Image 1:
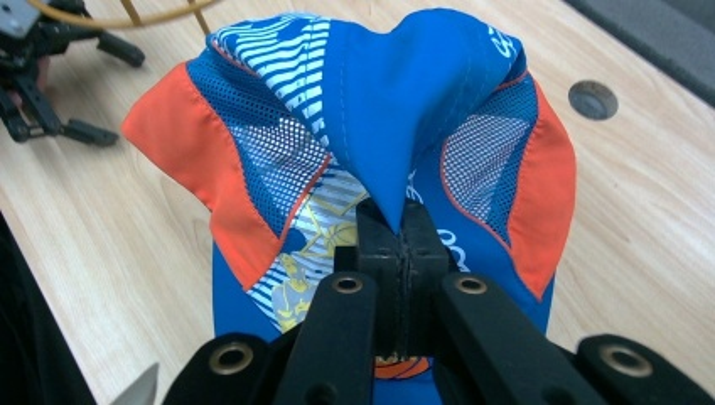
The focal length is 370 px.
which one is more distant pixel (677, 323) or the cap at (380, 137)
Pixel (677, 323)
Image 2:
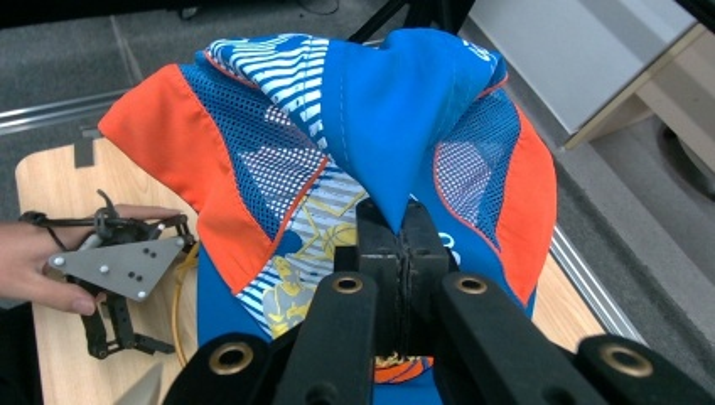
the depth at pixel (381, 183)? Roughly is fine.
0.10 m
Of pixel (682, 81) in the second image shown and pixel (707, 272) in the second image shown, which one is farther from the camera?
Pixel (707, 272) in the second image shown
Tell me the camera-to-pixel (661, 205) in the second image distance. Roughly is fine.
1.43 m
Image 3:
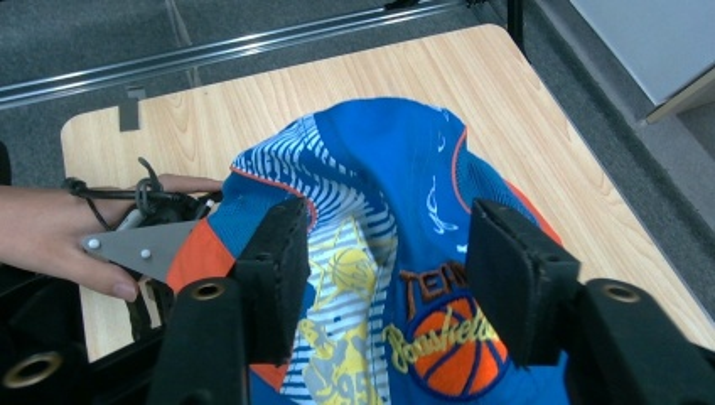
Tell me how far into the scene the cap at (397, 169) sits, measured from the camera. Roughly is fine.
0.14 m
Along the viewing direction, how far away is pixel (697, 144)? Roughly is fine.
1.28 m
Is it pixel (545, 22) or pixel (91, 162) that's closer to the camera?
Pixel (91, 162)
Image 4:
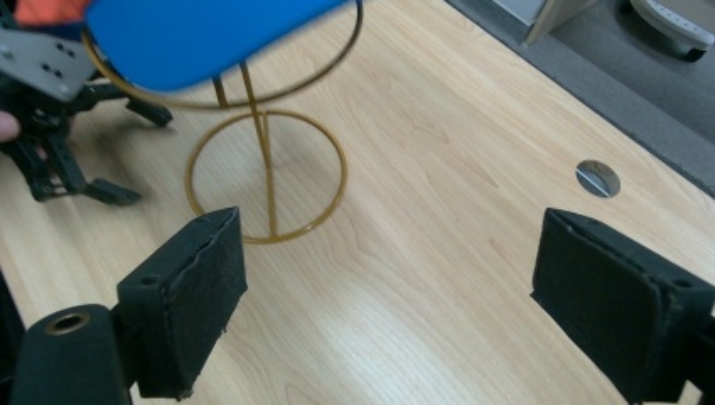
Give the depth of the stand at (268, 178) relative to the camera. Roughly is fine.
0.36 m
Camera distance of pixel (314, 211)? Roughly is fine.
0.35 m
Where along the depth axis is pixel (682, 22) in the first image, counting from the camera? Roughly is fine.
1.20 m
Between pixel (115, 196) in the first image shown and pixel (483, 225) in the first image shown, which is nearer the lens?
Pixel (483, 225) in the first image shown
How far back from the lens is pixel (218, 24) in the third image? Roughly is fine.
1.33 m
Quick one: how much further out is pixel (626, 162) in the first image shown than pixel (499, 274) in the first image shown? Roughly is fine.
0.21 m
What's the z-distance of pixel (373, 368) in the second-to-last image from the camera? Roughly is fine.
0.13 m
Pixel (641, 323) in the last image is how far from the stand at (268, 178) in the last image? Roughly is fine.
0.33 m
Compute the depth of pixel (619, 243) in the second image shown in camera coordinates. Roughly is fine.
1.32 m
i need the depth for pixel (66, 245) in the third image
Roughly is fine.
0.27 m
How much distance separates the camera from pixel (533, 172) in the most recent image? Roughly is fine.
0.40 m
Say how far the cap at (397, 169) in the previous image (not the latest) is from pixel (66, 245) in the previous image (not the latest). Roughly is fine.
0.27 m
